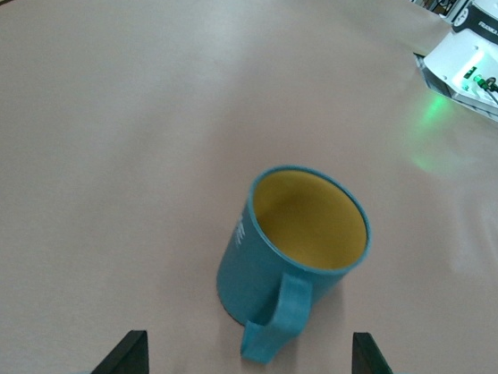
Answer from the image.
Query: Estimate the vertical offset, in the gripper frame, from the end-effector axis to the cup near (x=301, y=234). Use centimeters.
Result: 3 up
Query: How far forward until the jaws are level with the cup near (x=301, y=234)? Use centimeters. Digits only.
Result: 10
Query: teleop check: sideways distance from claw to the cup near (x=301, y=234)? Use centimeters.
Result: 3 right
